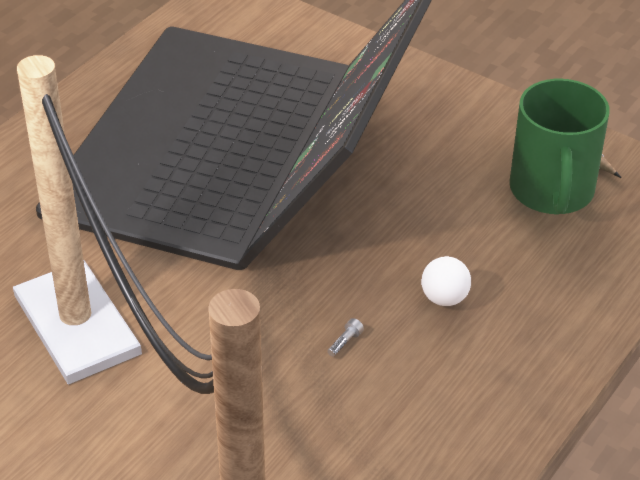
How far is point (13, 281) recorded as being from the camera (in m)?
1.296

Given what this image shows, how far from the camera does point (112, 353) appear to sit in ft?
3.990

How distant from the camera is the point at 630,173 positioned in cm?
140.6

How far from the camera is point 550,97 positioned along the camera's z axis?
4.482 ft

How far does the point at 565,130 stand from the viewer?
139.2 cm

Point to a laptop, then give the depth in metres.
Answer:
(230,138), 1.420 metres

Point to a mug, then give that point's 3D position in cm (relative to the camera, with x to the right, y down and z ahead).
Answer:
(555, 156), at (21.1, -7.5, 131.6)

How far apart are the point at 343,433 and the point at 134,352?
7.53 inches

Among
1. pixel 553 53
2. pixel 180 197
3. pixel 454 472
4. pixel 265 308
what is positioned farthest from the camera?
pixel 553 53

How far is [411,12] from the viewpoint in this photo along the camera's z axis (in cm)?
131.8

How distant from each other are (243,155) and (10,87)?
1234 mm

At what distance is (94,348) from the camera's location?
1220 millimetres

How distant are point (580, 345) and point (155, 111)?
486 millimetres

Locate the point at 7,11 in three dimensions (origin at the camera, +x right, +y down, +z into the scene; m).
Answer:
(-0.574, -0.420, 2.695)

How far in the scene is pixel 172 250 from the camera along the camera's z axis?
4.323ft

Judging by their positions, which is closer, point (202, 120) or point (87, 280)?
point (87, 280)

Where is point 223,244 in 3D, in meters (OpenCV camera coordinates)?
(-0.087, 0.004, 1.315)

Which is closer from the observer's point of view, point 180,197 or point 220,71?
point 180,197

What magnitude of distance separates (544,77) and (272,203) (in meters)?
1.313
